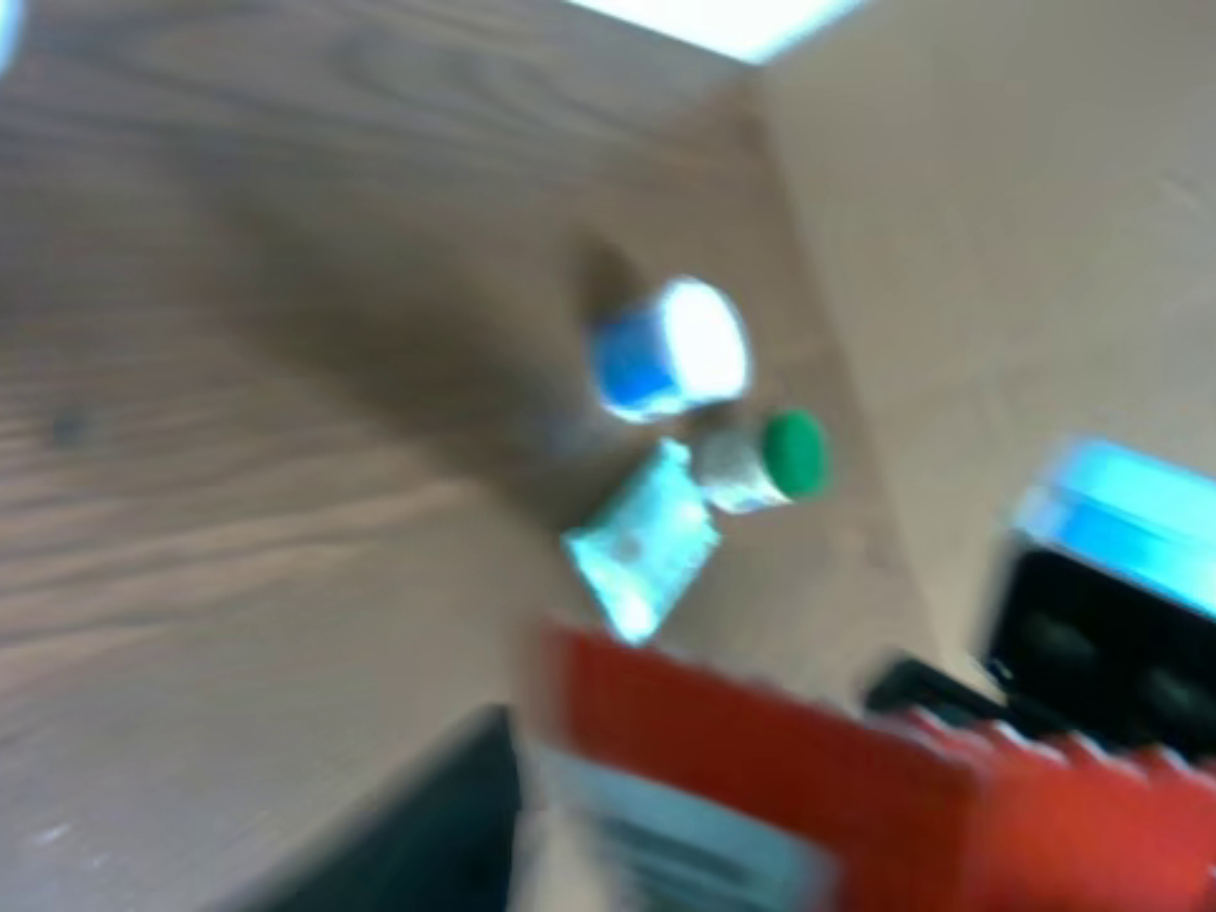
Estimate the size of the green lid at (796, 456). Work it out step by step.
True size ≈ 6.4 cm
Edge pixels: (796, 411), (796, 497)
Apparent size = 497 − 411 = 86 px
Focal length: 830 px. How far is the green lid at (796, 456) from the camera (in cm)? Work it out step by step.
Depth = focal length × true size ÷ apparent size = 830 × 6.4 ÷ 86 = 61.8 cm
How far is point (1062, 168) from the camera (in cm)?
78.1
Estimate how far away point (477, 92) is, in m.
0.548
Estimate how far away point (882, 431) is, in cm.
93.1
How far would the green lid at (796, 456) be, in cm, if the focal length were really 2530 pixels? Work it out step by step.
Depth = focal length × true size ÷ apparent size = 2530 × 6.4 ÷ 86 = 188.3 cm
